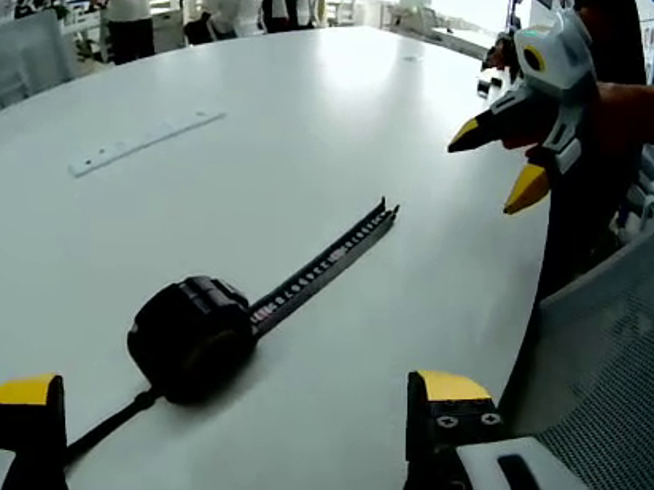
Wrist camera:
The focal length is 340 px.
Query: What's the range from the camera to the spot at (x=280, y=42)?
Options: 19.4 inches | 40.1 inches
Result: 40.1 inches
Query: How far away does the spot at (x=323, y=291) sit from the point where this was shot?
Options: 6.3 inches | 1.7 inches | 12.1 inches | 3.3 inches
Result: 12.1 inches
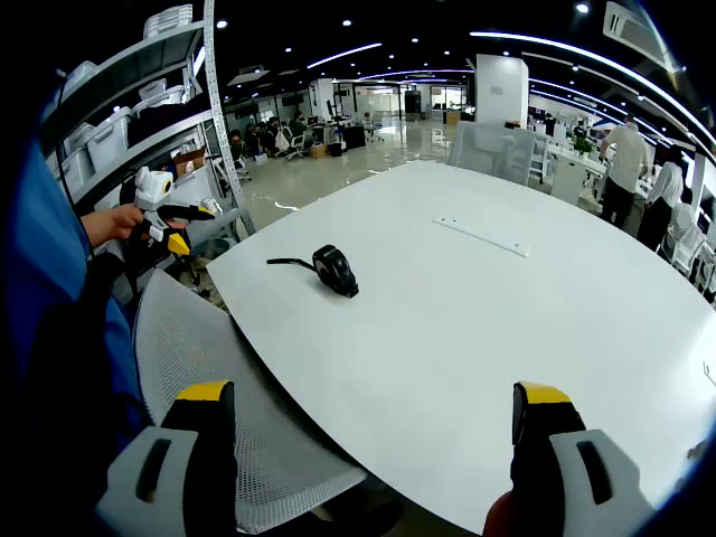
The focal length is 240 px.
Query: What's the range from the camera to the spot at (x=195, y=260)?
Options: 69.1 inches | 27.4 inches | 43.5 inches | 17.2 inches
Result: 43.5 inches
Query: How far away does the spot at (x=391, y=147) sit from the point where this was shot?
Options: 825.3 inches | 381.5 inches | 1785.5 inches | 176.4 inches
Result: 176.4 inches
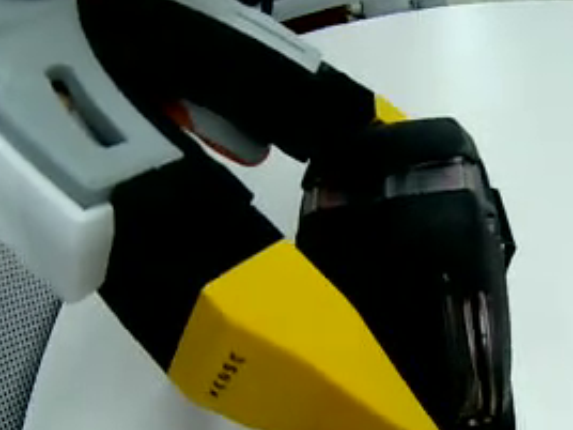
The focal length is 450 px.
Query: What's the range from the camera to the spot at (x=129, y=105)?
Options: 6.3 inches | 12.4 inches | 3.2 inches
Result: 3.2 inches
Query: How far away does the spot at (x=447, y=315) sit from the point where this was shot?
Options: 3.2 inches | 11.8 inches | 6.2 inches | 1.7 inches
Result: 3.2 inches
